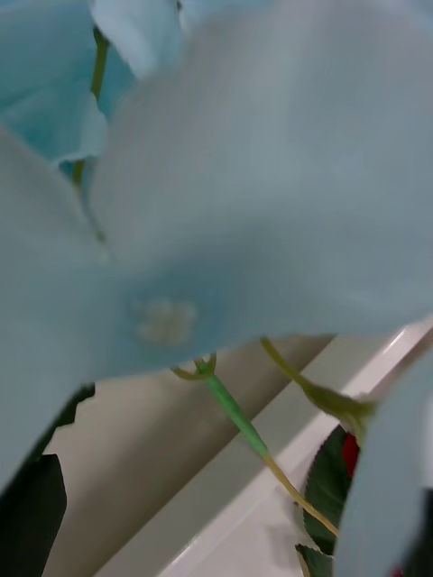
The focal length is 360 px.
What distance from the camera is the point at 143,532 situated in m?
0.140

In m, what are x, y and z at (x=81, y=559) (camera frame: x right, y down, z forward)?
(-0.062, 0.128, 0.167)

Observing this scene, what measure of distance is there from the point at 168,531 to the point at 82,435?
0.050 meters

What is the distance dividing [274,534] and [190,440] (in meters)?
0.086

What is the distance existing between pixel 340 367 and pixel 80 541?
14.3cm

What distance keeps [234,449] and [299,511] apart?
91 millimetres

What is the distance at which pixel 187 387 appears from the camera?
0.501 feet

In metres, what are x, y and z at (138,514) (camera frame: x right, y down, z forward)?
(-0.035, 0.107, 0.168)

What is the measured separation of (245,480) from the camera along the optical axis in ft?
0.429

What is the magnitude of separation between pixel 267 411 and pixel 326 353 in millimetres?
33

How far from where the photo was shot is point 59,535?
158 mm

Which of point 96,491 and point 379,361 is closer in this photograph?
point 379,361

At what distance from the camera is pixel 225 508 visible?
0.128 meters

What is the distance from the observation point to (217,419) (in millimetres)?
163

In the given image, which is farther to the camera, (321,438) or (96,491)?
(96,491)

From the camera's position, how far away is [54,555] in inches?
6.36

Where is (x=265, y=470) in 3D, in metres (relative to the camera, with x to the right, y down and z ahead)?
(0.020, 0.067, 0.130)

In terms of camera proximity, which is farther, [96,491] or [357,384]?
[96,491]

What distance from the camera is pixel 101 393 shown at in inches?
5.58

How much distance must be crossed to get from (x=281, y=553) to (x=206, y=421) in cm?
10.7

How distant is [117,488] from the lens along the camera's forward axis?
15.9 cm
